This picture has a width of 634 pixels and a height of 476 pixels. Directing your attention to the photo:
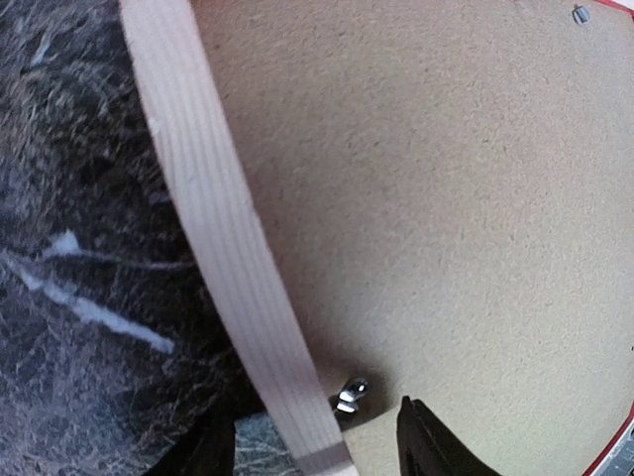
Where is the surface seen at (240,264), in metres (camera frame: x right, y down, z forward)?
(-0.016, 0.006, 0.079)

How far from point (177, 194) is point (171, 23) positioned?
0.140 ft

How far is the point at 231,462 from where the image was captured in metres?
0.087

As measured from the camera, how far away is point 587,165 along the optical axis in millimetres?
121

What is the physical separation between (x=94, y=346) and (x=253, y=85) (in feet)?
0.277

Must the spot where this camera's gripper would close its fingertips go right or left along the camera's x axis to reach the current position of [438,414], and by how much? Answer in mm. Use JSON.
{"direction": "right", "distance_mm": 48}

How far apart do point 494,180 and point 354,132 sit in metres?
0.054

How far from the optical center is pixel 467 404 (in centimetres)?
11.7

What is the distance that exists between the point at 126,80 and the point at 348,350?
0.099 m

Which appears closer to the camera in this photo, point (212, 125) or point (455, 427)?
point (212, 125)

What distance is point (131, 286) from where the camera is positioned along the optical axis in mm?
82

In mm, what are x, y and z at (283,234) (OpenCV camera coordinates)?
(-6, -1, 90)

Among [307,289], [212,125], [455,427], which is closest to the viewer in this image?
[212,125]

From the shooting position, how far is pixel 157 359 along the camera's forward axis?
0.086 meters

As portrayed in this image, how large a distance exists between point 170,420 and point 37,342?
4.8 centimetres

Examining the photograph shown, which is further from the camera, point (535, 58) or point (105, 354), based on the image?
point (535, 58)

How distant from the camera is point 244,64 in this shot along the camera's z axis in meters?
0.081

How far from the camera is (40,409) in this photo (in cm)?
7.6

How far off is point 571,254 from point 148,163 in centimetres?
16.8

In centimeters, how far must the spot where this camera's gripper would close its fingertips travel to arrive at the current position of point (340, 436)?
1.2

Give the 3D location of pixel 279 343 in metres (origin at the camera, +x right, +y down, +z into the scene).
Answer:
(-0.007, 0.027, 0.085)

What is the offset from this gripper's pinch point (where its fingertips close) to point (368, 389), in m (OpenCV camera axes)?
(0.017, -0.005, 0.010)

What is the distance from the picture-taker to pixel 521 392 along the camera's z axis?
0.127m

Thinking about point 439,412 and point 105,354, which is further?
point 439,412

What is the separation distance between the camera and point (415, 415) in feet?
0.258

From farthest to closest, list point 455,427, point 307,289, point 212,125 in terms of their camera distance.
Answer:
point 455,427, point 307,289, point 212,125

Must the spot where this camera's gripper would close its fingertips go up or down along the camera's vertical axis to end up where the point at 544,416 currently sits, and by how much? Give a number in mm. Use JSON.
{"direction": "down", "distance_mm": 44}
